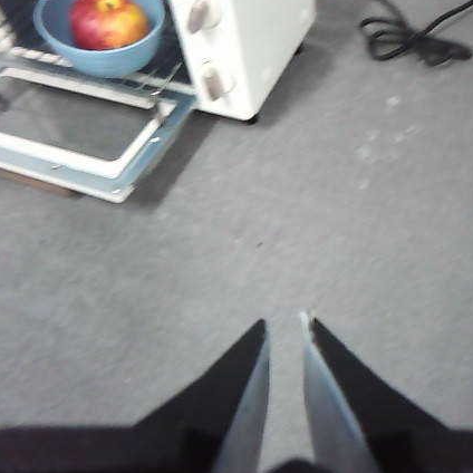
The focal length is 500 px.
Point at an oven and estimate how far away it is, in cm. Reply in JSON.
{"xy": [38, 118], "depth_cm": 61.2}
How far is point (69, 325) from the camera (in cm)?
44.7
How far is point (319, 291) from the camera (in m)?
0.453
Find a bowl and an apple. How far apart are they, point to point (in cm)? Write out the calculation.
Bowl: pixel (107, 63), depth ≈ 48.3 cm
Apple: pixel (107, 20), depth ≈ 47.3 cm
Offset in the image plane ≈ 3.6 cm
Depth offset = 48.3 - 47.3 = 1.0 cm
Straight-line distance = √(offset in the image plane² + depth offset²) = √(3.6² + 1.0²) = 3.7 cm
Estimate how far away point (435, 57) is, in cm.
62.6
